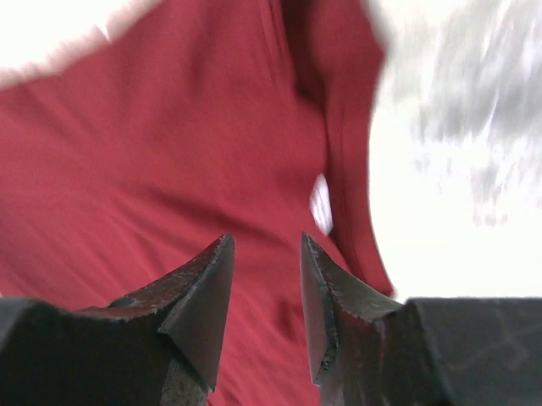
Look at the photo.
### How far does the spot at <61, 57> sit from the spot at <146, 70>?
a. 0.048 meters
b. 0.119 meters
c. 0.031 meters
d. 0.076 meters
d

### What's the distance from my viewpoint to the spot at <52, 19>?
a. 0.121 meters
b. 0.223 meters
b

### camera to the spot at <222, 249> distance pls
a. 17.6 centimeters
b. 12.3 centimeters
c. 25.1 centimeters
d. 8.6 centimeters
b

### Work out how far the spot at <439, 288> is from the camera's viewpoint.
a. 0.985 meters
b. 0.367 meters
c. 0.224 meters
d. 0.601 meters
c

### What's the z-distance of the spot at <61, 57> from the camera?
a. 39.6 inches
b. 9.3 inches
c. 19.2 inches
b

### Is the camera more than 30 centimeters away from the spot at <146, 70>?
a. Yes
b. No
b

